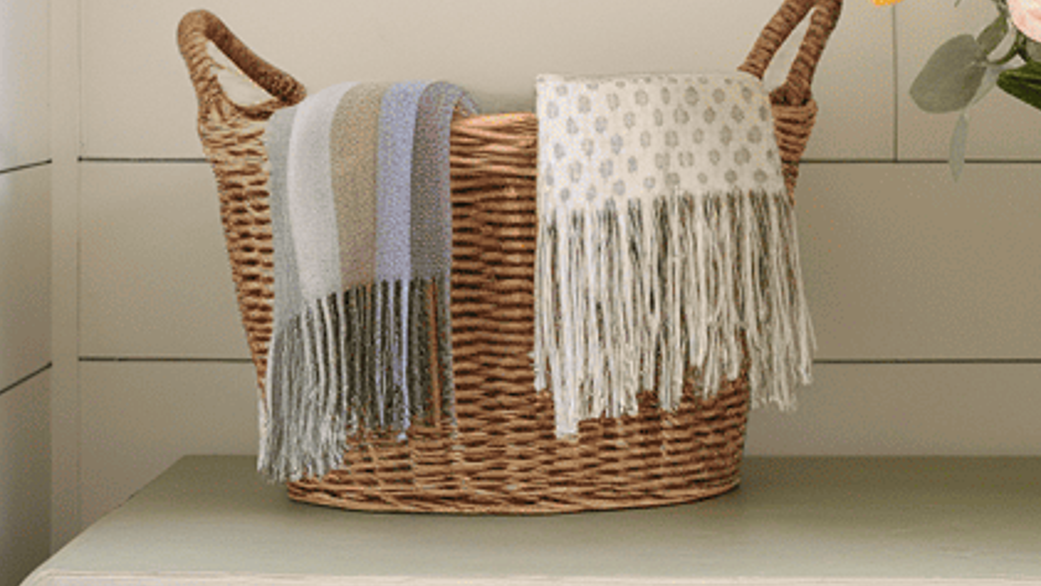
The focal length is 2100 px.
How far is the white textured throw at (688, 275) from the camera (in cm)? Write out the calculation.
Endpoints: (669, 75), (669, 409)
Real span ≈ 22.3 cm
Span in the image = 409 − 75 = 334 px
Distance from the camera = focal length × real span ÷ span in the image = 2100 × 22.3 ÷ 334 = 140.2 cm
